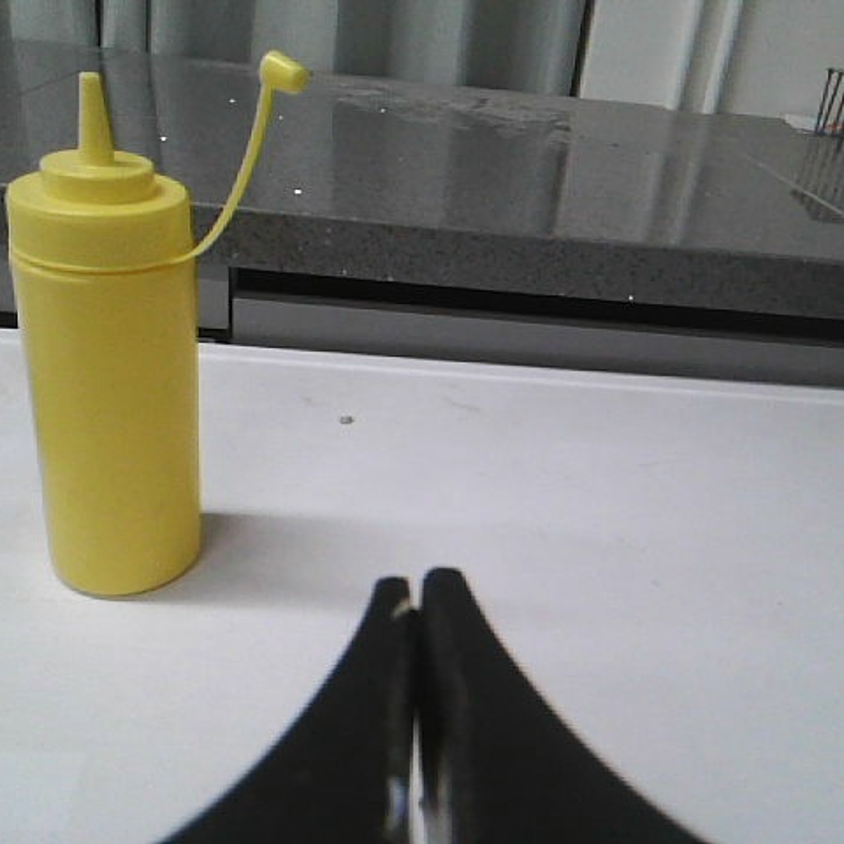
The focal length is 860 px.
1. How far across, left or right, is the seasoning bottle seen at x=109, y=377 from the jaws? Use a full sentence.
The left/right displacement of the seasoning bottle seen at x=109, y=377 relative to the tool tip is 0.11 m left.
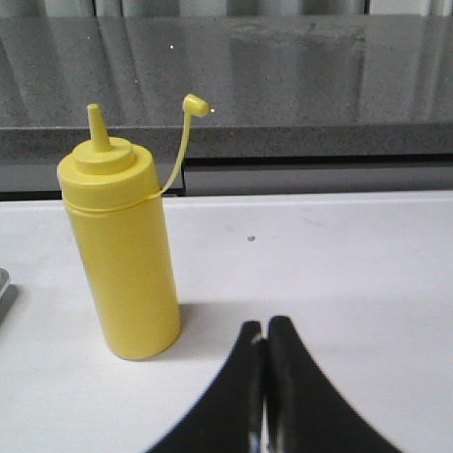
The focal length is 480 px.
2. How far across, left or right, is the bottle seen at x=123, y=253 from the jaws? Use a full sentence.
The left/right displacement of the bottle seen at x=123, y=253 relative to the tool tip is 0.10 m left.
